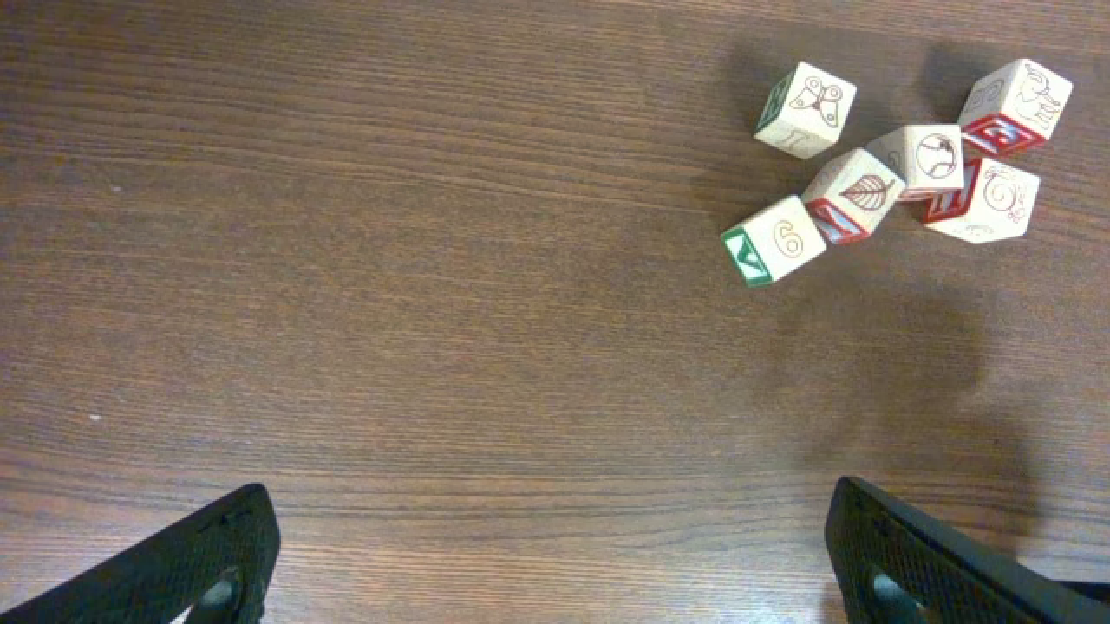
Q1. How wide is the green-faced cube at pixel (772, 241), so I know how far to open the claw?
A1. Somewhere near 39 mm.

